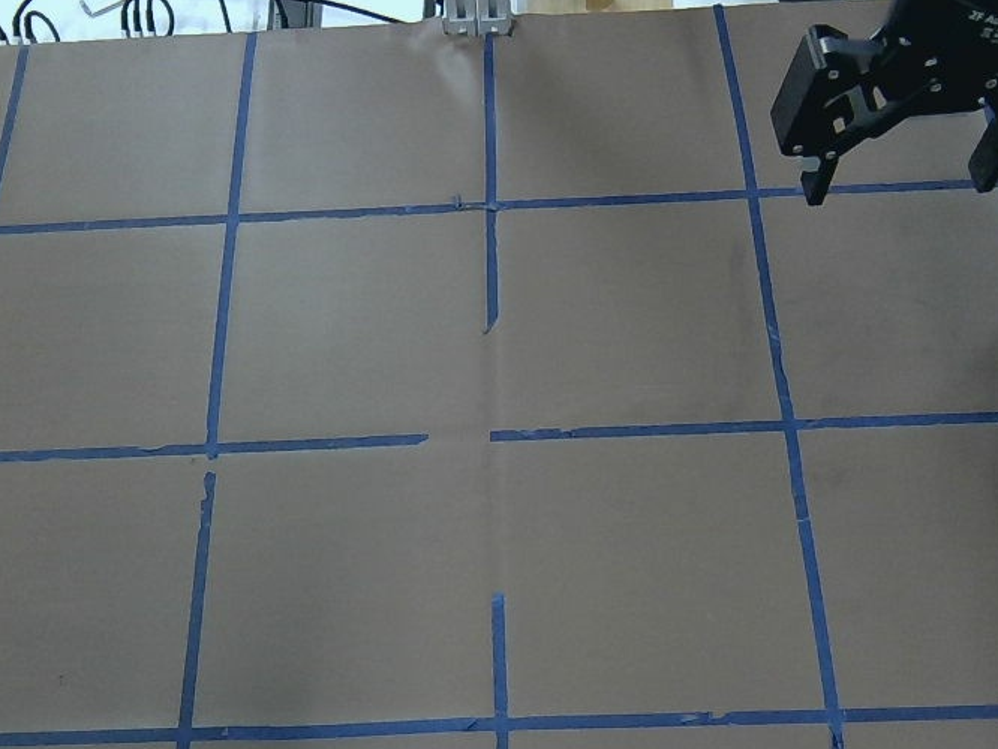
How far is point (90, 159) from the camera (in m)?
1.035
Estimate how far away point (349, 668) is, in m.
0.808
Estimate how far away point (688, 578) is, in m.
0.828
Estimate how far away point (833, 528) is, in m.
0.834
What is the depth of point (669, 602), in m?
0.818
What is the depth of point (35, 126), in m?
1.051
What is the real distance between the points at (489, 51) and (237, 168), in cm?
27.8
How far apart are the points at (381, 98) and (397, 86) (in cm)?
2.1
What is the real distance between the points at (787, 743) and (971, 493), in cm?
25.8
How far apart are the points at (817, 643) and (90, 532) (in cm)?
59.0
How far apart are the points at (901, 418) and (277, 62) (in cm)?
69.9
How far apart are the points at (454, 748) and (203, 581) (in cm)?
24.5
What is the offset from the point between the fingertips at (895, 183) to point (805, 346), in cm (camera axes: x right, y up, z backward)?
5.6, -5.5, -33.1
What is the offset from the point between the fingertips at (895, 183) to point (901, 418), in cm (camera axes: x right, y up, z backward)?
12.5, -11.9, -29.8
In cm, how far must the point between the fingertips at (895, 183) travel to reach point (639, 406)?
34.8
